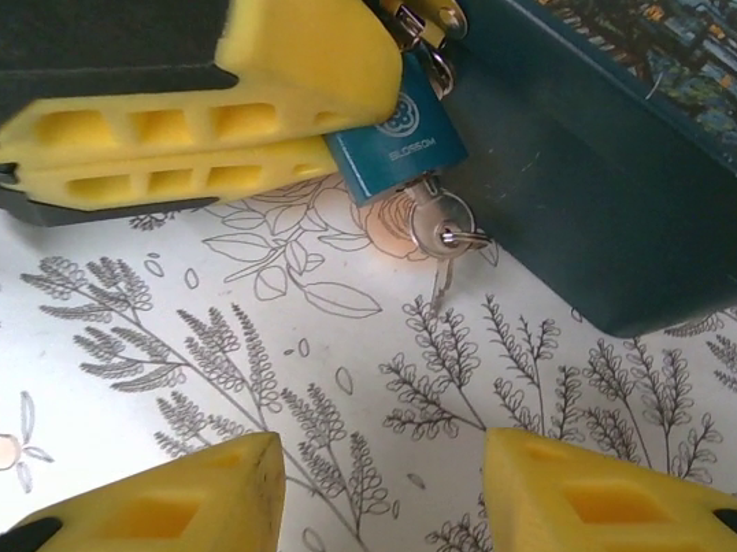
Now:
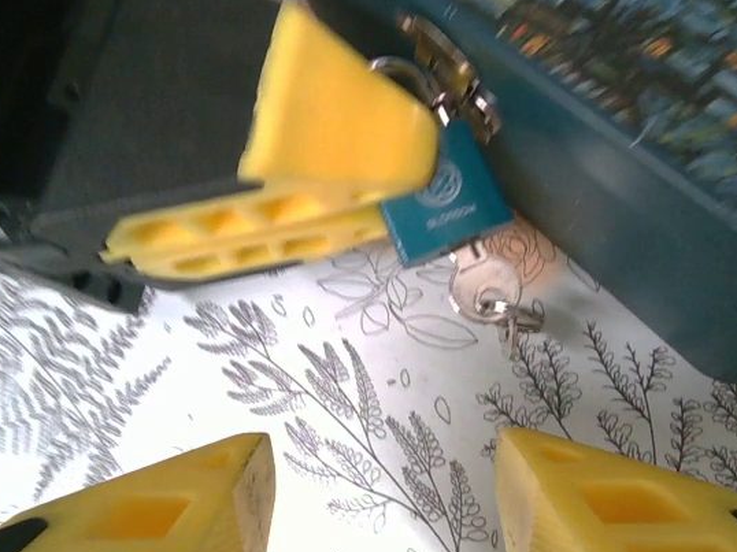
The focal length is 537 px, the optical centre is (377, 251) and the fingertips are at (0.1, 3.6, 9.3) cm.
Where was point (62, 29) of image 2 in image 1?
out of view
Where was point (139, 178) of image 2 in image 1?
[76, 47]
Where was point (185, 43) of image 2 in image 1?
out of view
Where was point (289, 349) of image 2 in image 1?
[166, 315]
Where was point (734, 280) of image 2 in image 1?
[689, 235]
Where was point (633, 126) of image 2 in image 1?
[646, 81]
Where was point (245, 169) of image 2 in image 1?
[224, 56]
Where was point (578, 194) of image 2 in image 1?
[532, 158]
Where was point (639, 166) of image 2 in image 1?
[647, 118]
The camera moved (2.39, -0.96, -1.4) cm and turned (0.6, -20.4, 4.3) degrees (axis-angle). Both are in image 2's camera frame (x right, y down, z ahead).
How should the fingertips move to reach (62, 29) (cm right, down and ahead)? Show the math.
In image 1: out of view, so can't triangulate
Depth by eye ≈ 10.1 cm
Right of the camera = (x - centre x) · depth / focal length = (62 - 377) · 10.1 / 537 = -5.9 cm
Down from the camera = (y - centre y) · depth / focal length = (29 - 251) · 10.1 / 537 = -4.2 cm
Offset = (right, down, depth) - fingertips = (-5.9, -4.2, 10.1) - (0.1, 3.6, 9.3) = (-6.0, -7.8, 0.8) cm
Between the fingers? no
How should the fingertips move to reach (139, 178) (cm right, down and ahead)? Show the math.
In image 1: (76, 47)
Lens distortion: small
Without the rotation = (76, 47) rotated by (-0.6, 20.4, -4.3) degrees = (282, 91)
Parallax in x = 282 - 139 = 143 px
Pixels from centre = 282 - 377 = -95 px
Depth = (focal length · move right - pixels from centre · move ahead) / parallax = (537 · 2.39 - (-95) · (-1.4)) / 143 = (1283.43 - 133) / 143 = 1150.43 / 143 = 8.0 cm
Right of the camera = (x - centre x) · depth / focal length = (139 - 377) · 8.0 / 537 = -3.5 cm
Down from the camera = (y - centre y) · depth / focal length = (178 - 251) · 8.0 / 537 = -1.1 cm
Offset = (right, down, depth) - fingertips = (-3.5, -1.1, 8.0) - (0.1, 3.6, 9.3) = (-3.6, -4.7, -1.3) cm
Between the fingers? no
